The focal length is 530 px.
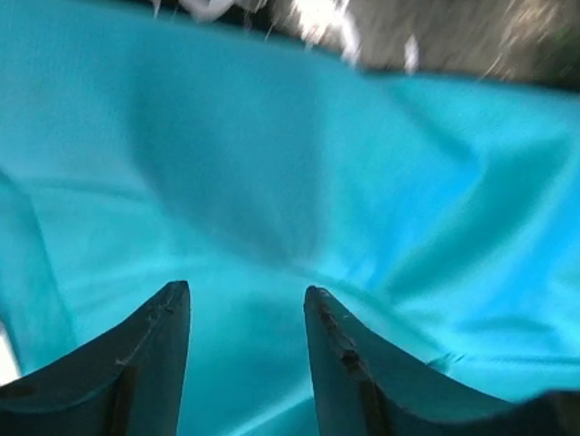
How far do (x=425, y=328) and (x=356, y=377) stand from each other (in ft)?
0.369

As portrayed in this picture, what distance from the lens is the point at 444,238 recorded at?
180 millimetres

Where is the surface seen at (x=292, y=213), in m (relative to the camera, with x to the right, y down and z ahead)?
(0.000, -0.001, 0.154)

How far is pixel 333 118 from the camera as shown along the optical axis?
0.145 metres

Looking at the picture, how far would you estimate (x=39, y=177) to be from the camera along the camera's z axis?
0.148m

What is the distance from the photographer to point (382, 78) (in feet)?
0.531

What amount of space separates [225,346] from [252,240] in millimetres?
48

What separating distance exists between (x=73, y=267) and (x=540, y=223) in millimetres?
157

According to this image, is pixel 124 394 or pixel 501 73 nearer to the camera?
pixel 124 394

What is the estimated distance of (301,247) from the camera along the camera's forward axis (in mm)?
160

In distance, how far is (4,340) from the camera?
17.1 centimetres

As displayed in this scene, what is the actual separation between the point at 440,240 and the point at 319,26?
80 millimetres

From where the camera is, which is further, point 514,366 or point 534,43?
point 514,366

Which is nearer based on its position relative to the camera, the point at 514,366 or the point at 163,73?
the point at 163,73

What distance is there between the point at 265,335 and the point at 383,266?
48 millimetres

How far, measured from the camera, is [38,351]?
0.595 feet

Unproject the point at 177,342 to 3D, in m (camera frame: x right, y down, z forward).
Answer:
(-0.027, 0.030, 0.124)

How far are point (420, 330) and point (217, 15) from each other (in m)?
0.124

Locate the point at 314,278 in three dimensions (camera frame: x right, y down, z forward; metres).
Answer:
(0.008, 0.020, 0.170)

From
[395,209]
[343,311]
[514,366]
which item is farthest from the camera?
[514,366]

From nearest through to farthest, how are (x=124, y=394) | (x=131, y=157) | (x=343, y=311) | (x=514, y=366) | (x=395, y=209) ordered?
(x=124, y=394)
(x=343, y=311)
(x=131, y=157)
(x=395, y=209)
(x=514, y=366)

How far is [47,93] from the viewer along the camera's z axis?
0.126 m

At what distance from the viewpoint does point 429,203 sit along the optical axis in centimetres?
17.1
